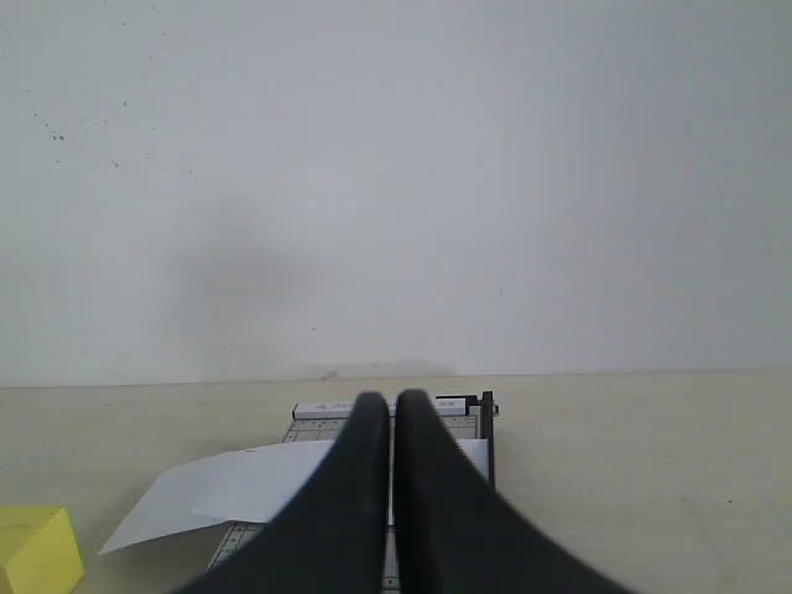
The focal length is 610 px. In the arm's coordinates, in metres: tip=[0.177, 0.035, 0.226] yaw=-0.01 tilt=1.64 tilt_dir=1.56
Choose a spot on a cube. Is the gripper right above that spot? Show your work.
Cube: pixel (37, 550)
Spot straight below the gripper: below the image
Error right in the image ≈ -0.262 m
Error up in the image ≈ 0.243 m
Image right, in the arm's axes = (cos(yaw), sin(yaw)) = (cos(-0.01), sin(-0.01)) = (1.000, -0.010)
Image up, in the arm's axes = (-sin(yaw), cos(yaw)) = (0.010, 1.000)
Move = error right * image right + error up * image up = -0.262 * (1.000, -0.010) + 0.243 * (0.010, 1.000) = (-0.260, 0.246) m
Target = tip + move = (0.177, 0.035) + (-0.260, 0.246) = (-0.083, 0.281) m
Distance to move = sqrt((-0.260)^2 + 0.246^2) = 0.358 m
Lined up (within 0.02 m)? 0.358 >= 0.02, so no
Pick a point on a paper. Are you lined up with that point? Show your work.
Paper: pixel (224, 489)
Spot straight below the gripper: below the image
Error right in the image ≈ -0.153 m
Error up in the image ≈ 0.307 m
Image right, in the arm's axes = (cos(yaw), sin(yaw)) = (cos(-0.01), sin(-0.01)) = (1.000, -0.010)
Image up, in the arm's axes = (-sin(yaw), cos(yaw)) = (0.010, 1.000)
Move = error right * image right + error up * image up = -0.153 * (1.000, -0.010) + 0.307 * (0.010, 1.000) = (-0.150, 0.309) m
Target = tip + move = (0.177, 0.035) + (-0.150, 0.309) = (0.027, 0.344) m
Distance to move = sqrt((-0.150)^2 + 0.309^2) = 0.343 m
Lined up (within 0.02 m)? 0.343 >= 0.02, so no
